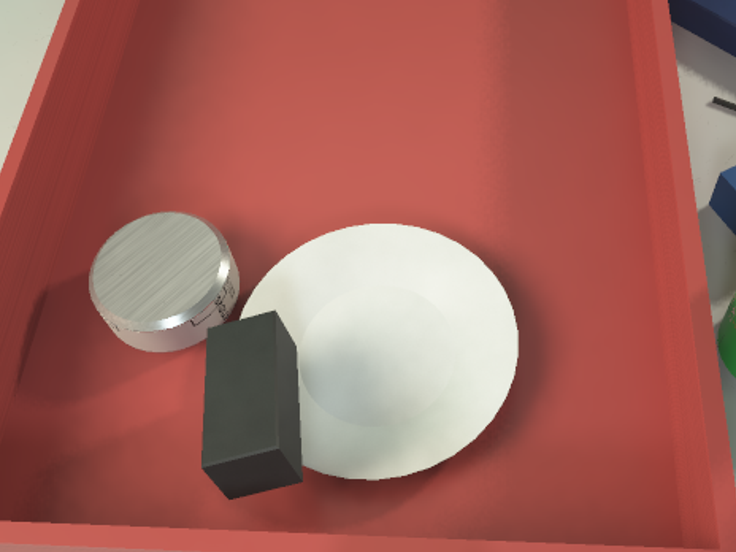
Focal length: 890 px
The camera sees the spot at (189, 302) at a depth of 519 mm.
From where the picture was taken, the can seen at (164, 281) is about 529 mm away.
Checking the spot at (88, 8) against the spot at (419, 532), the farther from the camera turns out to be the spot at (88, 8).
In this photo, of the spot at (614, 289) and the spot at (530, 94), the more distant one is the spot at (530, 94).
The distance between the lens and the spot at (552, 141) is 598 mm.
